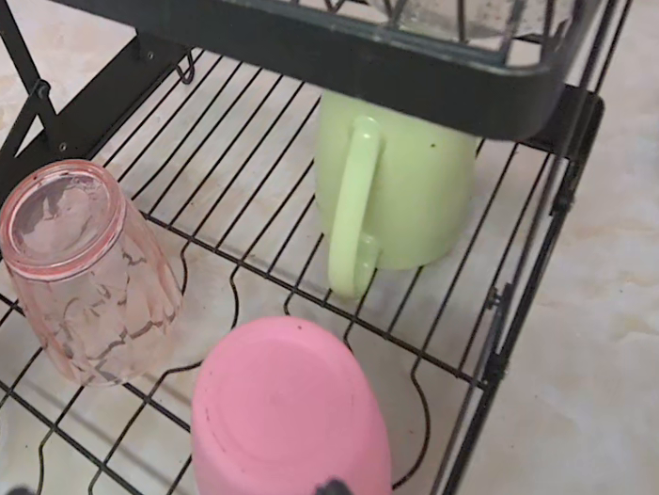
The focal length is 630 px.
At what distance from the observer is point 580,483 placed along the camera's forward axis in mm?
338

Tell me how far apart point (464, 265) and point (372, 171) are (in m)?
0.117

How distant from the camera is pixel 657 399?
359 mm

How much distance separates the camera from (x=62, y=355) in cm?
31.3

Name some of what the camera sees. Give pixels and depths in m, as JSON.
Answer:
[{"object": "solid pink cup", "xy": [288, 434], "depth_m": 0.212}]

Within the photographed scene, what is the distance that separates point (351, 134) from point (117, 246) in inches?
4.69

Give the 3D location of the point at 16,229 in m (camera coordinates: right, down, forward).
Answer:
(-0.147, -0.007, 0.275)

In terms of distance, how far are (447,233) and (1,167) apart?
0.252 metres

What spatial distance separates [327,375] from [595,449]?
0.581 ft

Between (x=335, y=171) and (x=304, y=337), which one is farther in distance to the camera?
(x=335, y=171)

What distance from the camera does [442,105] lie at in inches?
5.44

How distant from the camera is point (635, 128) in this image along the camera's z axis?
453 millimetres

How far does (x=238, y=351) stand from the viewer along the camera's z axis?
226 millimetres

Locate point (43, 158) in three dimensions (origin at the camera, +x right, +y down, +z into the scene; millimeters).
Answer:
(-181, -51, 370)

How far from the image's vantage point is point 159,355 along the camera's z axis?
345mm

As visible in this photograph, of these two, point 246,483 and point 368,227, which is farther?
point 368,227

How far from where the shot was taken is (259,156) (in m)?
0.441

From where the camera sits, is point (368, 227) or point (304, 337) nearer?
point (304, 337)
